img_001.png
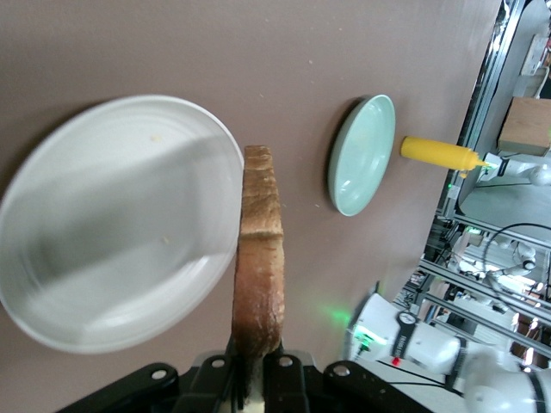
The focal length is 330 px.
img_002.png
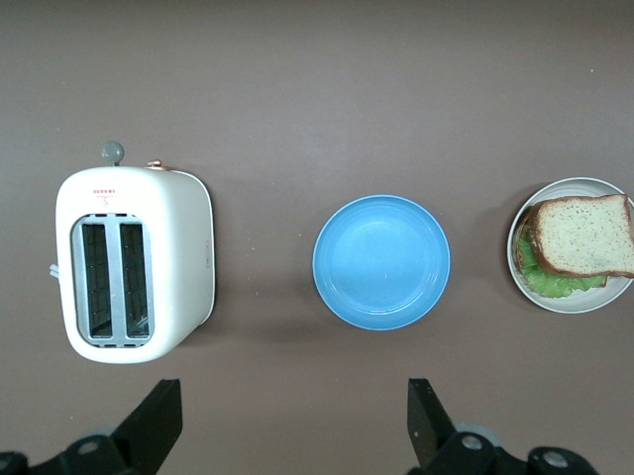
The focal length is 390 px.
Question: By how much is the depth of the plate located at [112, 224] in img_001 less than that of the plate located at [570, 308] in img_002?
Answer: 31.6cm

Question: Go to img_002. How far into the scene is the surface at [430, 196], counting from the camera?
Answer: 56.8cm

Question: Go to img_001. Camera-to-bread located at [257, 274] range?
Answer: 12.4cm

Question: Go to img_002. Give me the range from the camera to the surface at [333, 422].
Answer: 60.9cm

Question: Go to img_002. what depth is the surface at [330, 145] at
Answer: 56.2cm

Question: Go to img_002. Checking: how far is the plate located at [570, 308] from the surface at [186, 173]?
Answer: 60.1cm

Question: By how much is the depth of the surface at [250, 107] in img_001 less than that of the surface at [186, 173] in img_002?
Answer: 23.2cm

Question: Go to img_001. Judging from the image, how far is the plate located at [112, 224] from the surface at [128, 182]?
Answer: 3.4cm

